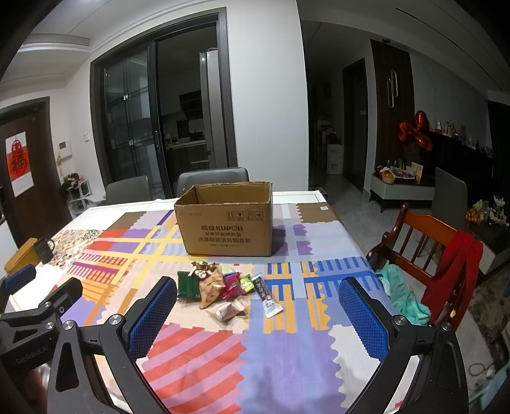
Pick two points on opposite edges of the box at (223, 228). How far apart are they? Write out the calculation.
Physical size ≈ 20.8 cm
Edge pixels: (223, 182), (223, 256)
Apparent size = 256 - 182 = 74 px
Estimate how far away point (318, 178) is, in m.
3.316
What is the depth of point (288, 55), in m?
1.114
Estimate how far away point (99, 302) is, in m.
0.339
